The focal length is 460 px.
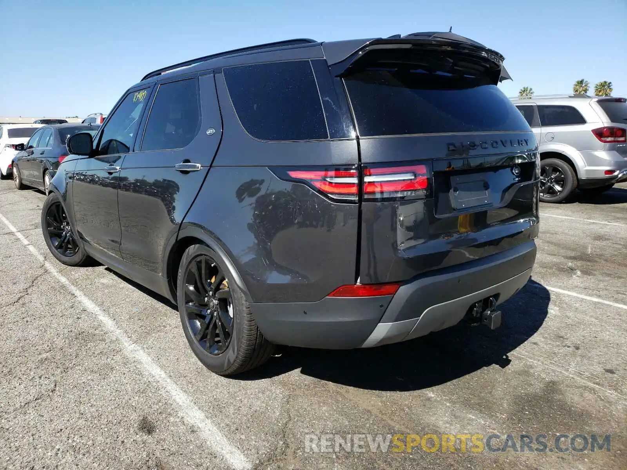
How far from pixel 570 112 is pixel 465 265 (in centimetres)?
790

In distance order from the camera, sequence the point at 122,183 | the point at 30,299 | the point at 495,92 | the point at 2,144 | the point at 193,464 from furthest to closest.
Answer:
the point at 2,144 → the point at 30,299 → the point at 122,183 → the point at 495,92 → the point at 193,464

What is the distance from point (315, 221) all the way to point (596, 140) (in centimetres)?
820

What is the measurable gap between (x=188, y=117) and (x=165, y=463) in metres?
2.08

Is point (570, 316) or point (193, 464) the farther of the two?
point (570, 316)

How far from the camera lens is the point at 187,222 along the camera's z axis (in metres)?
2.87

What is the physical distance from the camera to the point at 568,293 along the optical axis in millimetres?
4336

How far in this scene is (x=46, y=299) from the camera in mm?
4344

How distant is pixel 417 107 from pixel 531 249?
1227mm

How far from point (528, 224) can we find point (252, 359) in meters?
1.86

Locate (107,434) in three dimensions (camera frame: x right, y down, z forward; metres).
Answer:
(-1.06, 1.03, 2.40)

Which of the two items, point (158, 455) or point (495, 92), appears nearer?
point (158, 455)

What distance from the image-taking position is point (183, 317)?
10.4 ft

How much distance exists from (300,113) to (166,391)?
1813 millimetres

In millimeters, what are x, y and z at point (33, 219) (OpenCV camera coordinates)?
(-5056, -279, 8391)

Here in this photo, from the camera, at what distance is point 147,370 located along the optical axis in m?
3.04

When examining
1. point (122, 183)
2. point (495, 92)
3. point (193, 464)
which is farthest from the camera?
point (122, 183)

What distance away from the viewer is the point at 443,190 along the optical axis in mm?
2303

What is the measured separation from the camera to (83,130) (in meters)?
10.0

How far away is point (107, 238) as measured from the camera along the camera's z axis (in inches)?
160

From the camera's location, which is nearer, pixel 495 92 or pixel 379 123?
pixel 379 123

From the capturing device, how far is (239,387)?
282cm

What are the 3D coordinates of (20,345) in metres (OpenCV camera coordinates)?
(-2.15, 0.81, 3.41)
